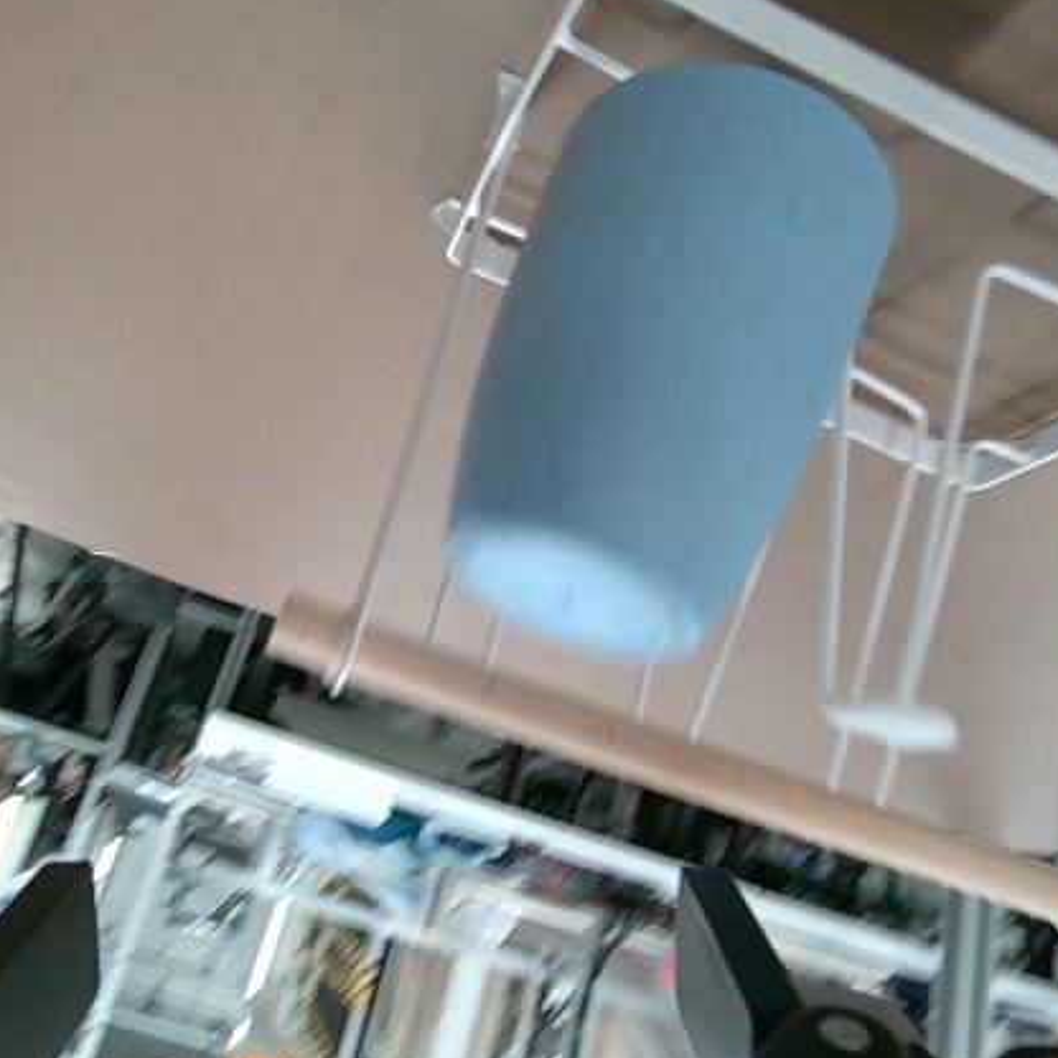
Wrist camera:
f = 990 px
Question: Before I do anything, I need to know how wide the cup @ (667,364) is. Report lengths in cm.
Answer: Roughly 6.7 centimetres.

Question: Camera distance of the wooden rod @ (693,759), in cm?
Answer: Roughly 24.1 centimetres.

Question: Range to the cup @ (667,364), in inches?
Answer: Roughly 6.8 inches.

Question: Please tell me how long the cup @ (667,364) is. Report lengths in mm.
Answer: Roughly 119 millimetres.

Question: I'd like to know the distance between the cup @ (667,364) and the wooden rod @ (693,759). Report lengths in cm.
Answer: Roughly 10.9 centimetres.

